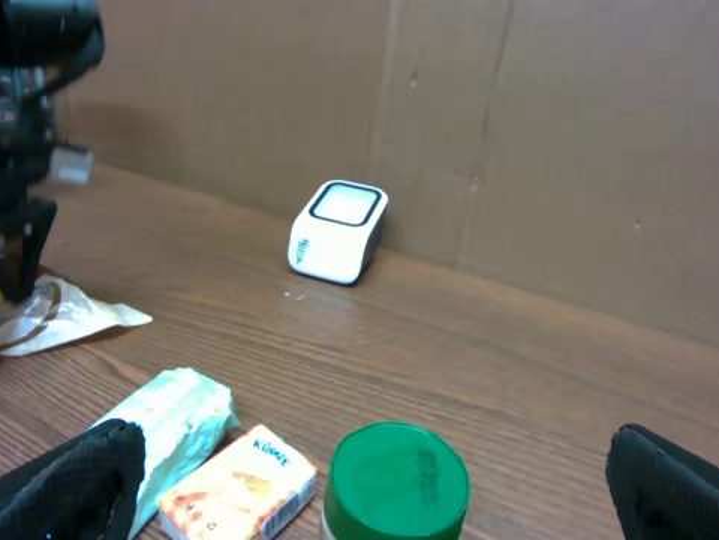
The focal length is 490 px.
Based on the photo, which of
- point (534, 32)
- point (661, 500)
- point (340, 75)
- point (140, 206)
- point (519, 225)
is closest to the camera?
point (661, 500)

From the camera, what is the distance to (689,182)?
49.7 cm

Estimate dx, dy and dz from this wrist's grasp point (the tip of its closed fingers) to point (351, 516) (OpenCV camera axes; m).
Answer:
(-0.007, 0.067, 0.106)

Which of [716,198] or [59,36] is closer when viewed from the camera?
[59,36]

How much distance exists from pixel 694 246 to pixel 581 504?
34.5 centimetres

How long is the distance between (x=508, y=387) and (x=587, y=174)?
0.273 metres

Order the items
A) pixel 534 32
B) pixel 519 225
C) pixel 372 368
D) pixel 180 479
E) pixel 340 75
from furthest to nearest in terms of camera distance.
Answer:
pixel 340 75, pixel 519 225, pixel 534 32, pixel 372 368, pixel 180 479

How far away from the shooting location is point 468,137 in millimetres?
588

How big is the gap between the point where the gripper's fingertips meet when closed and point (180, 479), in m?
0.246

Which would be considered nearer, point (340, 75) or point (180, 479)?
point (180, 479)

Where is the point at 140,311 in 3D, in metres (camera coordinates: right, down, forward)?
(-0.208, 0.039, 0.468)

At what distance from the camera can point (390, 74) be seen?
60.8 centimetres

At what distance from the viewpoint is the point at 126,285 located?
1.662 ft

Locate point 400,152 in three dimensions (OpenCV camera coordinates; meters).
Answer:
(0.054, -0.154, 0.635)

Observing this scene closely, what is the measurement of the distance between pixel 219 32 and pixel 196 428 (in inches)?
23.83

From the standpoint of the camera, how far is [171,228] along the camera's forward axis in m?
0.656

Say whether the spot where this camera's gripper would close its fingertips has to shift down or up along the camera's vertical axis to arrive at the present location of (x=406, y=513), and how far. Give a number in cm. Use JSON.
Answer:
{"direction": "down", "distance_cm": 6.8}

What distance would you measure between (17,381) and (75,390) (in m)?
0.044

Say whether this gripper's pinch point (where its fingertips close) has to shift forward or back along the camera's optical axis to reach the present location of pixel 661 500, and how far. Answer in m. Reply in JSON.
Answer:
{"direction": "back", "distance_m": 0.019}

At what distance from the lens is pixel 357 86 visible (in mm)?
633

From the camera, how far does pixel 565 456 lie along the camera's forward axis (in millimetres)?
355

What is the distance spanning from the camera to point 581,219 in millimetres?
559

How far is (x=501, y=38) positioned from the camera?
536mm

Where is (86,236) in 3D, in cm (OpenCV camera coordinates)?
(-33.4, -4.1, 60.4)

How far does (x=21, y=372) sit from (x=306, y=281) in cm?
27.9

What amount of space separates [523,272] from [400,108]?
0.260 meters

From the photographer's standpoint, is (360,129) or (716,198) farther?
(360,129)
